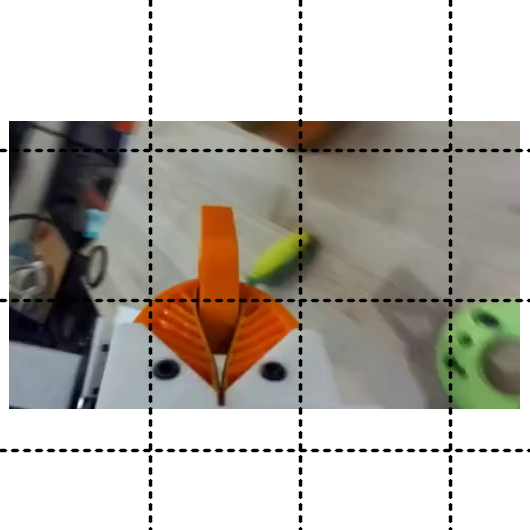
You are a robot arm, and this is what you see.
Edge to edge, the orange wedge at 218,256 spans 1.7 cm.
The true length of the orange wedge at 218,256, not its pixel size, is 6.9 cm.
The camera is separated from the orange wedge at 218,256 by 15.3 cm.
